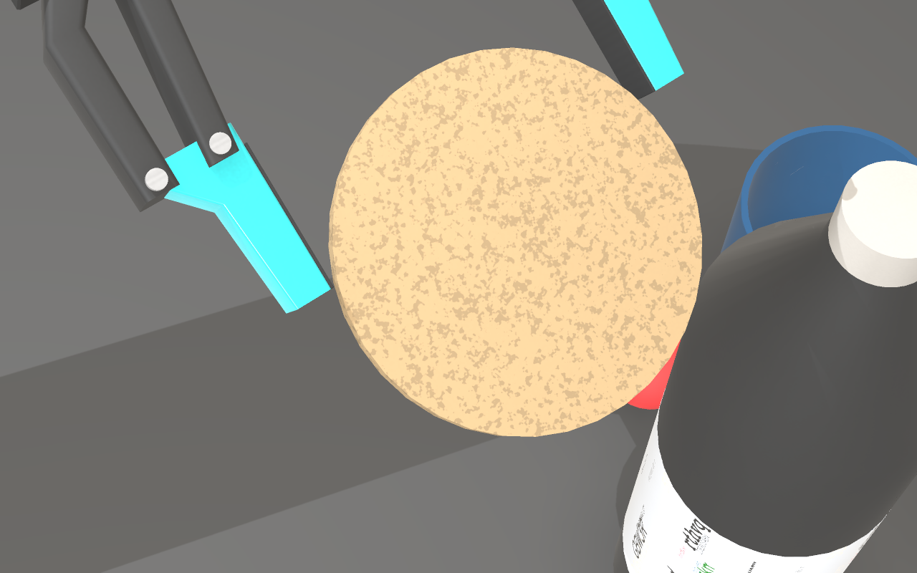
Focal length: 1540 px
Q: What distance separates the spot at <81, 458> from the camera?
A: 70.1 cm.
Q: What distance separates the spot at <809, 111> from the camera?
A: 79.5 cm.
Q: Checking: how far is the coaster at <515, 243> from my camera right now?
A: 34.0 cm.
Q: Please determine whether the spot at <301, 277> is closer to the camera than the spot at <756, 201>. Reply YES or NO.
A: YES.
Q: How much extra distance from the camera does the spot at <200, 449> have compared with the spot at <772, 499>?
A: 22.2 cm.
